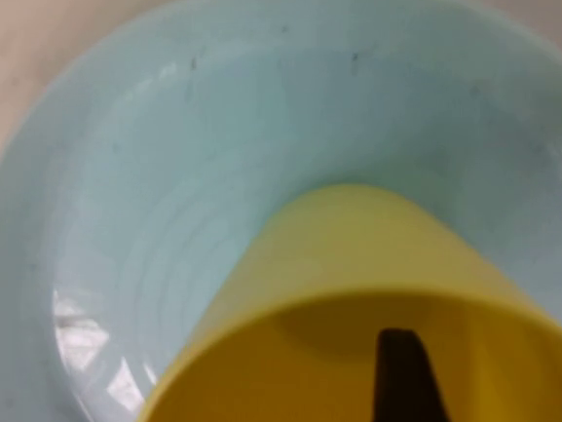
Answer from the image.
Operator: What's the depth to the plate seen at (211,114) in mm? Answer in a sentence.
Robot: The estimated depth of the plate seen at (211,114) from the camera is 182 mm.
Operator: What's the depth to the spot at (356,160) in mm? Answer in a sentence.
Robot: The estimated depth of the spot at (356,160) from the camera is 187 mm.
Operator: What's the depth to the spot at (417,91) in mm? Answer in a sentence.
Robot: The estimated depth of the spot at (417,91) from the camera is 178 mm.
Operator: What's the depth to the spot at (154,214) in mm? Answer in a sentence.
Robot: The estimated depth of the spot at (154,214) from the camera is 195 mm.
Operator: What's the depth to the spot at (59,58) in mm? Answer in a sentence.
Robot: The estimated depth of the spot at (59,58) from the camera is 186 mm.
Operator: What's the depth to the spot at (482,148) in mm? Answer in a sentence.
Robot: The estimated depth of the spot at (482,148) from the camera is 182 mm.
Operator: distance from camera to the spot at (495,19) in mm? Answer in a sentence.
Robot: The depth at the spot at (495,19) is 170 mm.
